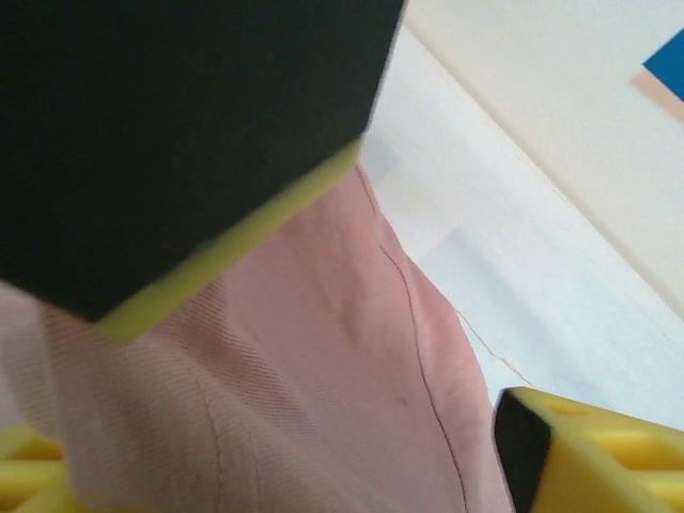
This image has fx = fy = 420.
Comparing point (667, 449) and point (314, 273), the more distant object is point (314, 273).
The photo places point (586, 369) at a depth of 11.2 inches.
For point (601, 151) versus point (425, 223), closer to the camera is point (425, 223).
From where the picture was taken, point (445, 447) is about 7.0 inches away.
The distance from the camera to point (414, 348) comes out to 7.6 inches.
The direct distance between point (586, 369) and point (414, 348) works out to 6.5 inches.
